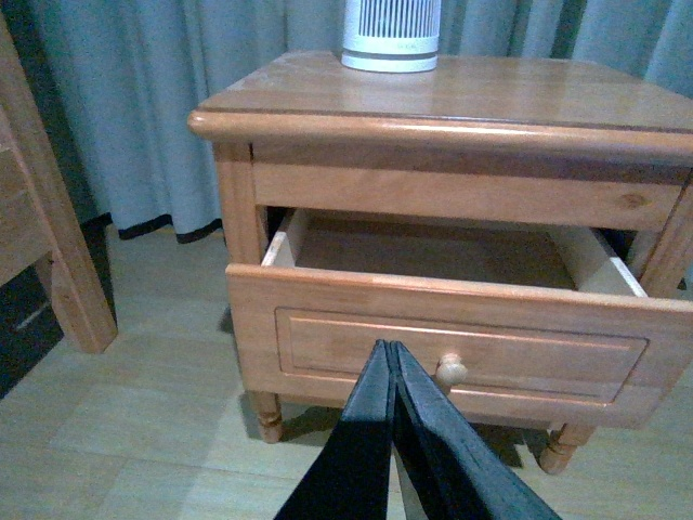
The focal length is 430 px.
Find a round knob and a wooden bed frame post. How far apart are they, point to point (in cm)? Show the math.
Round knob: pixel (452, 372), depth ~ 34.1 cm
Wooden bed frame post: pixel (49, 239), depth ~ 62.7 cm
Offset in the image plane ~ 53.2 cm
Depth offset = 62.7 - 34.1 = 28.6 cm
Straight-line distance = sqrt(offset in the image plane**2 + depth offset**2) = sqrt(53.2**2 + 28.6**2) = 60.4 cm
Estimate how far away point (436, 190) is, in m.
0.379
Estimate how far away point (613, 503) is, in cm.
54.9
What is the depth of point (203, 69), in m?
0.875
